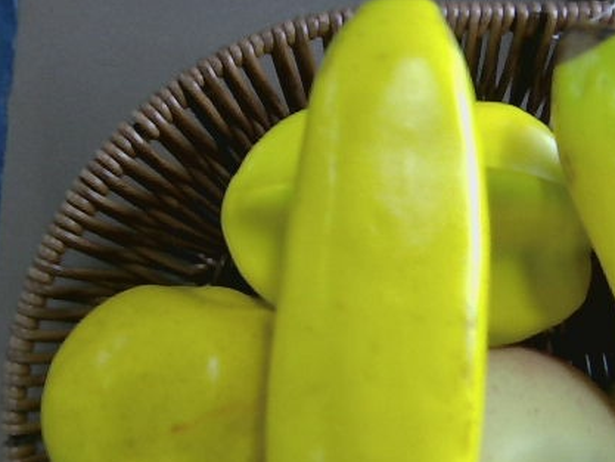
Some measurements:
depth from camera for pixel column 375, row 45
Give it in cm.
about 12.9 centimeters

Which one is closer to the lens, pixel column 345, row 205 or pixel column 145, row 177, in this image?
pixel column 345, row 205

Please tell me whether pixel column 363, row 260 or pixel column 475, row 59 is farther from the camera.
pixel column 475, row 59

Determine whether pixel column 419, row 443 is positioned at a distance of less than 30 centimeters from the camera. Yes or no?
yes

